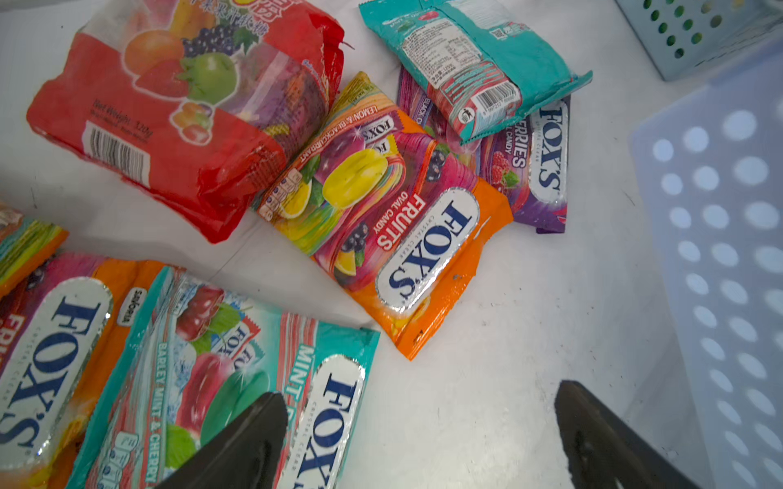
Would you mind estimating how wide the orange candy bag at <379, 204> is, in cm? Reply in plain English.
About 14.4 centimeters across.

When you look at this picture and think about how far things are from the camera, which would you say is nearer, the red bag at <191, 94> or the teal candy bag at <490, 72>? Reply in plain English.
Pretty sure it's the red bag.

